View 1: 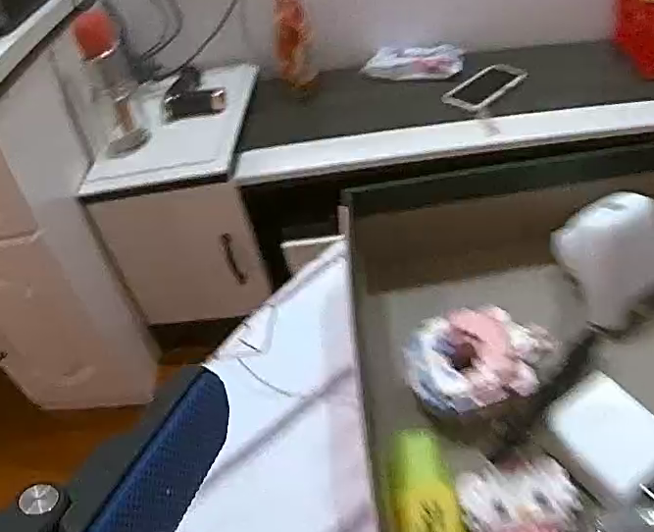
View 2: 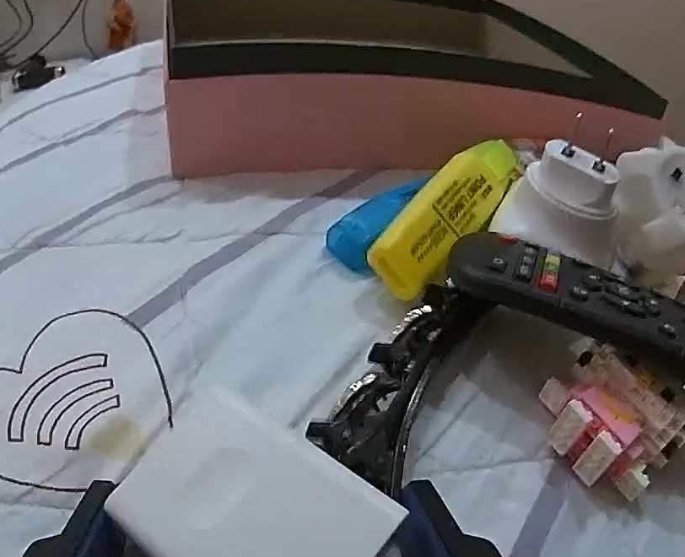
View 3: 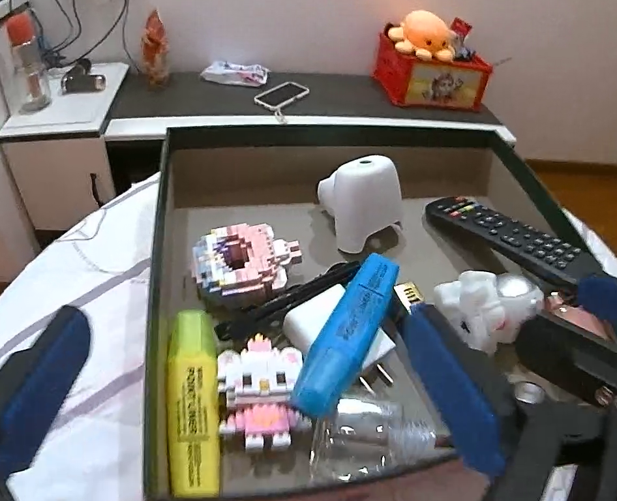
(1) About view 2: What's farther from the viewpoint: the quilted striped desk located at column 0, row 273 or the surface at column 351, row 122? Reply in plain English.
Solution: The farther one is the surface at column 351, row 122.
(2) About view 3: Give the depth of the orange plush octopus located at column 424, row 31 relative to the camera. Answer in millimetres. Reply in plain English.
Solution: Approximately 965 mm.
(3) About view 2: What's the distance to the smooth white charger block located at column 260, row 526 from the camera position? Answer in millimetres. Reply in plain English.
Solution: Maybe 87 mm.
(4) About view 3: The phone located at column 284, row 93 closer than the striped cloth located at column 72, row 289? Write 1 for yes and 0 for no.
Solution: 0
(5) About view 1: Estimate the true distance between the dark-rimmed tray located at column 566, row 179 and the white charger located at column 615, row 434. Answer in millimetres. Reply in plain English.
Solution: I'd say 150 mm.
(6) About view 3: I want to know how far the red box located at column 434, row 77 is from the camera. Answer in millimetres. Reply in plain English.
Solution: Maybe 1058 mm.
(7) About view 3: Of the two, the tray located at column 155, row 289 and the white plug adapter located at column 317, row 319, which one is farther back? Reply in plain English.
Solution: The white plug adapter, I'd say.
